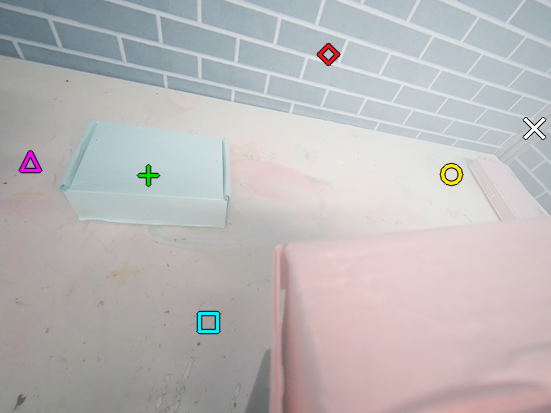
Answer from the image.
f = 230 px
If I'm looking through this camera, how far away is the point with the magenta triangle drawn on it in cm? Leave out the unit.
28.0

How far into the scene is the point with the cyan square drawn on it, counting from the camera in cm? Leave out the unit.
21.8

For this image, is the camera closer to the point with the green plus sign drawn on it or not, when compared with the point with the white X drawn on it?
Yes

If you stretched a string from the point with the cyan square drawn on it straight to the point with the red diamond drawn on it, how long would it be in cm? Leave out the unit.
46.4

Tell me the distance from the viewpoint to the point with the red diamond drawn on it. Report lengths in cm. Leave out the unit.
45.1

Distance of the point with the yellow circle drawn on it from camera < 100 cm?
Yes

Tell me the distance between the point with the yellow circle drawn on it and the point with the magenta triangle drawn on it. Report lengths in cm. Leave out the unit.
71.3

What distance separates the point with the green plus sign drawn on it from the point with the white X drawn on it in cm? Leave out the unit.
90.4

